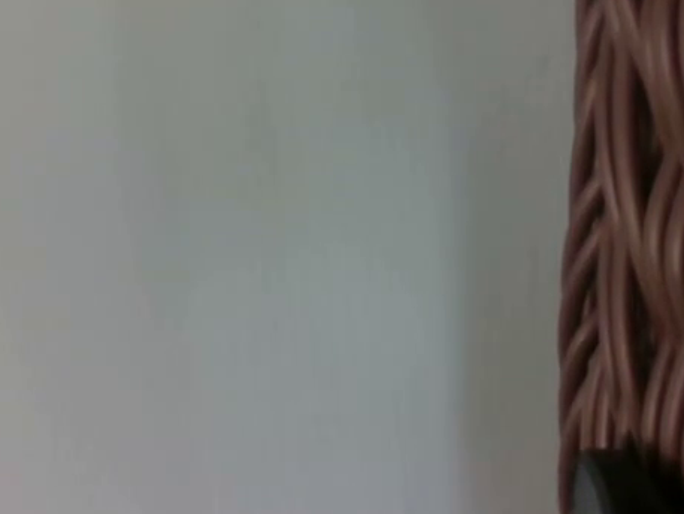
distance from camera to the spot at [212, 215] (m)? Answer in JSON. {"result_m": 0.226}
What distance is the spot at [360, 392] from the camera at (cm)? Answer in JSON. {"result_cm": 25.2}
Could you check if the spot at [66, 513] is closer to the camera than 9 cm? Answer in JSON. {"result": false}
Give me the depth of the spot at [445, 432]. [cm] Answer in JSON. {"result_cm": 26.7}
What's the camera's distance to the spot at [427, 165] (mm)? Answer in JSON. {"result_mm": 250}
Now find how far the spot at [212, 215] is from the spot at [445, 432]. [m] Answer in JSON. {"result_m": 0.097}
